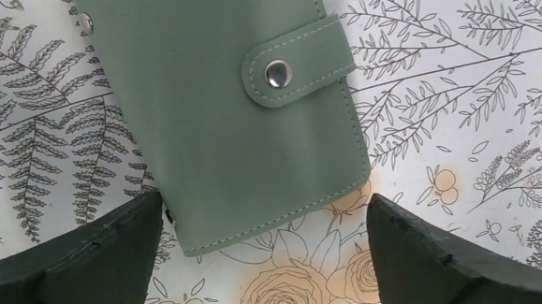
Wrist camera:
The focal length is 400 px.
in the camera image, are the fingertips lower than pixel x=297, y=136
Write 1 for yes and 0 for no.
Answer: 1
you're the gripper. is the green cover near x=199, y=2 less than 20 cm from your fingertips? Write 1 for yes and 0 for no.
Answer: 1
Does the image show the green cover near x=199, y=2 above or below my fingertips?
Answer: above
